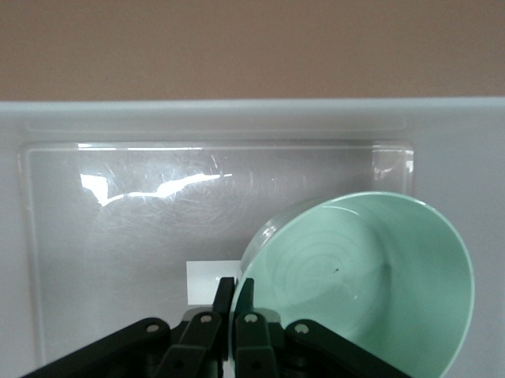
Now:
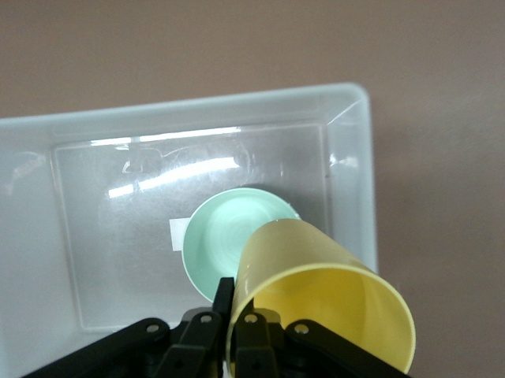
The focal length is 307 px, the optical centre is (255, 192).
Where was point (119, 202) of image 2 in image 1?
[116, 232]
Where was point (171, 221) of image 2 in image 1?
[189, 265]
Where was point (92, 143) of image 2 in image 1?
[82, 146]
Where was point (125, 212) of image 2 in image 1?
[123, 246]
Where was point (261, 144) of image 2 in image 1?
[324, 168]
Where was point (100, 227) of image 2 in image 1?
[85, 264]
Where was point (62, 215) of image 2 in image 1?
[30, 244]
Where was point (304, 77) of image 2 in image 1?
[392, 81]
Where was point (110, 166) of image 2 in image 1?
[106, 181]
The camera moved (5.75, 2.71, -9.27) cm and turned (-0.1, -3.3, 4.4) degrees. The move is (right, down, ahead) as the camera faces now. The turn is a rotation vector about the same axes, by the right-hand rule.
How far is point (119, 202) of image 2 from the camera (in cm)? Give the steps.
Match in image 1: (116, 232)
Lens distortion: small
Without the rotation = (116, 232) rotated by (0.1, 3.3, -4.4) degrees = (140, 240)
Shift in y = 240 - 202 = 38 px
Pixels from centre = 240 - 192 = 48 px
Depth = (focal length * move down - pixels from centre * move ahead) / shift = (307 * 2.71 - 48 * (-9.27)) / 38 = (831.97 - (-444.96)) / 38 = 1276.93 / 38 = 33.6 cm
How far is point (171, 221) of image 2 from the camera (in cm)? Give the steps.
Match in image 1: (189, 265)
Lens distortion: small
Without the rotation = (189, 265) rotated by (0.1, 3.3, -4.4) degrees = (213, 268)
Shift in y = 268 - 221 = 47 px
Pixels from centre = 268 - 192 = 76 px
Depth = (focal length * move down - pixels from centre * move ahead) / shift = (307 * 2.71 - 76 * (-9.27)) / 47 = (831.97 - (-704.52)) / 47 = 1536.49 / 47 = 32.7 cm
